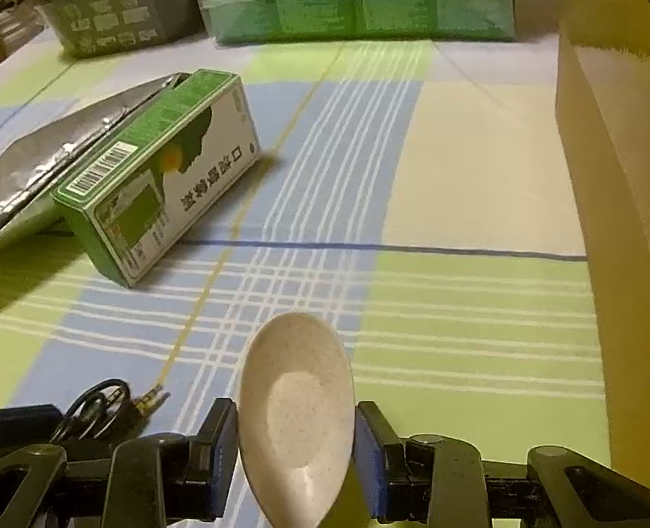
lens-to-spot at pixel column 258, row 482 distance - 12.8 centimeters
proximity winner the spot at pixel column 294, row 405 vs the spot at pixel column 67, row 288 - the spot at pixel column 294, row 405
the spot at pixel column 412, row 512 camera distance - 9.7 centimeters
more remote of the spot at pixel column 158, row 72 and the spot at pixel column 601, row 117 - the spot at pixel column 158, row 72
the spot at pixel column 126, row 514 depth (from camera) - 6.9 centimeters
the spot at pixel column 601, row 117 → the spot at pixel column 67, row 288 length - 26.4 centimeters
